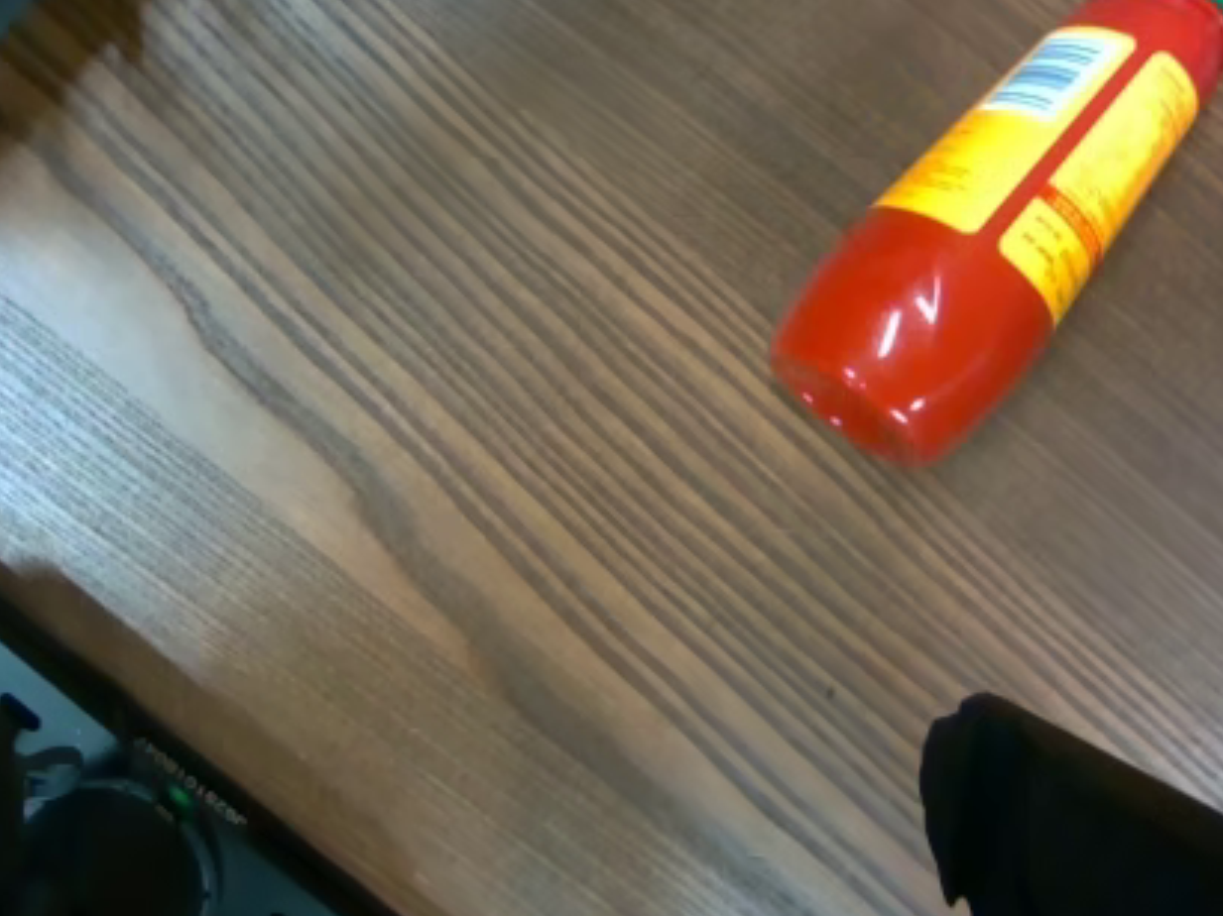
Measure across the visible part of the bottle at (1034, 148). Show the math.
True size ≈ 4.9 cm
Endpoints: (980, 103), (1121, 221)
Size in pixels = sqrt((1121 - 980)^2 + (221 - 103)^2) = 184 px
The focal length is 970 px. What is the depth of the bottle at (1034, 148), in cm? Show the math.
Distance = focal length * true size / size in pixels = 970 * 4.9 / 184 = 25.8 cm
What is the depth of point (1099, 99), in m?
0.252
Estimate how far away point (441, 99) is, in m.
0.306
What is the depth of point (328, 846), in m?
0.333
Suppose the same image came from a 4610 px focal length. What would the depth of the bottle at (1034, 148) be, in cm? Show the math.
Distance = focal length * true size / size in pixels = 4610 * 4.9 / 184 = 122.8 cm
